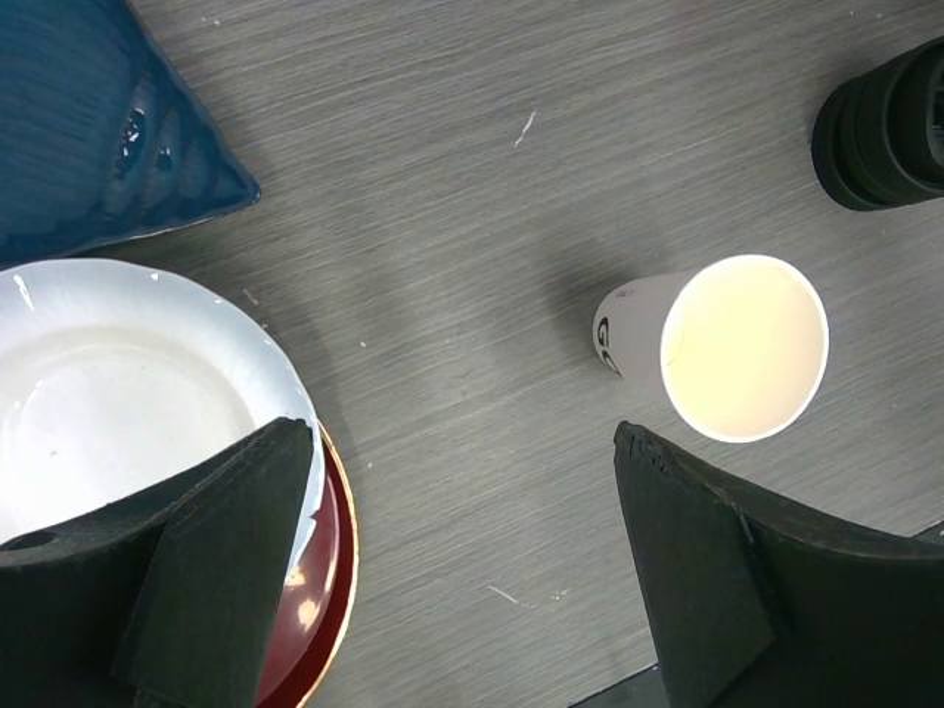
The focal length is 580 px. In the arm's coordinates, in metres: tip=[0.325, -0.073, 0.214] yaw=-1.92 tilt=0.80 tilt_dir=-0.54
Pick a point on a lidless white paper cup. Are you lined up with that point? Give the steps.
Lidless white paper cup: at (745, 347)
Spot straight below the gripper: (400, 356)
Error right in the picture ≈ 0.179 m
Error up in the picture ≈ 0.008 m
Picture right, in the arm's axes = (cos(yaw), sin(yaw)) = (cos(-1.92), sin(-1.92)) = (-0.342, -0.940)
Picture up, in the arm's axes = (-sin(yaw), cos(yaw)) = (0.940, -0.342)
Move = error right × picture right + error up × picture up = 0.179 × (-0.342, -0.940) + 0.008 × (0.940, -0.342) = (-0.054, -0.171) m
New position = tip + move = (0.325, -0.073) + (-0.054, -0.171) = (0.271, -0.244) m
Distance to move = √((-0.054)² + (-0.171)²) = 0.179 m
Lined up (within 0.02 m)? 0.179 ≥ 0.02, so no
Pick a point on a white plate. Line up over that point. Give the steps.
White plate: at (103, 384)
Spot straight below the gripper: (400, 356)
Error right in the picture ≈ -0.157 m
Error up in the picture ≈ -0.010 m
Picture right, in the arm's axes = (cos(yaw), sin(yaw)) = (cos(-1.92), sin(-1.92)) = (-0.342, -0.940)
Picture up, in the arm's axes = (-sin(yaw), cos(yaw)) = (0.940, -0.342)
Move = error right × picture right + error up × picture up = -0.157 × (-0.342, -0.940) + (-0.010) × (0.940, -0.342) = (0.044, 0.151) m
New position = tip + move = (0.325, -0.073) + (0.044, 0.151) = (0.369, 0.078) m
Distance to move = √(0.044² + 0.151²) = 0.157 m
Lined up to begin with (within 0.02 m)? 0.157 ≥ 0.02, so no
